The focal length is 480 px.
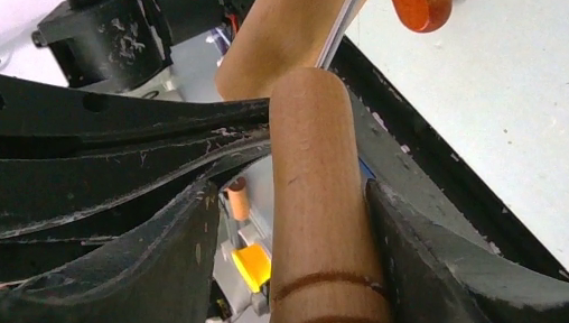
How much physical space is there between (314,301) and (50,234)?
97 millimetres

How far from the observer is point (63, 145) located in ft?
0.52

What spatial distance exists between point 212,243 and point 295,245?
34 mm

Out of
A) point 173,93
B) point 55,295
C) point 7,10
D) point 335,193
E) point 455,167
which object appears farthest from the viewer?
point 173,93

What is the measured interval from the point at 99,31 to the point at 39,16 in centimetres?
42.6

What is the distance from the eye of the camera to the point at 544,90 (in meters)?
0.19

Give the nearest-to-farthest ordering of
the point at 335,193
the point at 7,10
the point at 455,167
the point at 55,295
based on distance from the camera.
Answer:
the point at 55,295 < the point at 335,193 < the point at 455,167 < the point at 7,10

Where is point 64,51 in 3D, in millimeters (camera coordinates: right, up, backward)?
(-168, 84, -364)

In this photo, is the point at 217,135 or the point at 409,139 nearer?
the point at 217,135

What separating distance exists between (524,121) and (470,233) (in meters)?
0.10

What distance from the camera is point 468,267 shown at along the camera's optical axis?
79mm

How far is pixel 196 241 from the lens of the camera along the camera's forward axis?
0.371 feet

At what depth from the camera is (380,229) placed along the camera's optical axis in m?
0.12

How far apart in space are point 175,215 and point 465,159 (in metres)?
0.19

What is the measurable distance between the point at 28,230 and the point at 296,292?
8.6 cm

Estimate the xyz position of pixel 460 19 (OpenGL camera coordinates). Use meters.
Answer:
(0.079, 0.063, -0.210)

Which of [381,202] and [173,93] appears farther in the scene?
[173,93]

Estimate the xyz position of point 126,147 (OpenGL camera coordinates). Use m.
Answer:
(-0.055, 0.005, -0.169)

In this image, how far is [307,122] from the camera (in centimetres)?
13.5

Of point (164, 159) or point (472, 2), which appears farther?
point (472, 2)

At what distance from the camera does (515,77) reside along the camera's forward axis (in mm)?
199

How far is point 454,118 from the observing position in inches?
9.79

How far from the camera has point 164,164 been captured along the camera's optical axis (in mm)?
170
